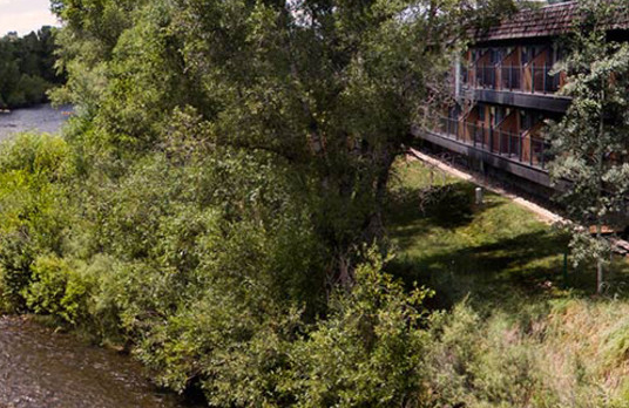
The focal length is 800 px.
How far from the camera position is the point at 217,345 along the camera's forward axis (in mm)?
21746

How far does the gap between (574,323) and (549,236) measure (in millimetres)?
8442

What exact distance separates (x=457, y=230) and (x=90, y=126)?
63.4 feet

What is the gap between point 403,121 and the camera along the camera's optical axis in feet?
76.0

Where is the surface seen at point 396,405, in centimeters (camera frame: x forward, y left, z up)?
(1882, -193, -477)

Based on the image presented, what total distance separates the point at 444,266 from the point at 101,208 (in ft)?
40.2

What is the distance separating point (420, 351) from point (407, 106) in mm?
7337

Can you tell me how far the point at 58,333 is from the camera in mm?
28727

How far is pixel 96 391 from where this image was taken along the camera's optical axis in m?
24.1

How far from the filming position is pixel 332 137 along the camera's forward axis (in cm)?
2400

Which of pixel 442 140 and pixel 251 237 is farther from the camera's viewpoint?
pixel 442 140

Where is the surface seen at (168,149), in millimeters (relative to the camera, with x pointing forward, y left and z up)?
(26038, 4760, 1773)

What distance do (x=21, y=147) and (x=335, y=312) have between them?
2481 cm

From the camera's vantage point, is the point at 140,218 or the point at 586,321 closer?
the point at 586,321

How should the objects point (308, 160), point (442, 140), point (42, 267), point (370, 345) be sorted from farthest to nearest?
point (442, 140) → point (42, 267) → point (308, 160) → point (370, 345)

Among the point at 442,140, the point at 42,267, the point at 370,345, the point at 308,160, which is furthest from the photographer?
the point at 442,140

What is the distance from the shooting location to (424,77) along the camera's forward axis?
22.7 m

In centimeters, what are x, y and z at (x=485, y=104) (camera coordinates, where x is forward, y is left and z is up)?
(3949, -835, 484)

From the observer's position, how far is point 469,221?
108 ft

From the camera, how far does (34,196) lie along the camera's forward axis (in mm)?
34081

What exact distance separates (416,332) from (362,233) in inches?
227

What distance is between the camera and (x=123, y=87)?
33.6 m

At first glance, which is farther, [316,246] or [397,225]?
[397,225]
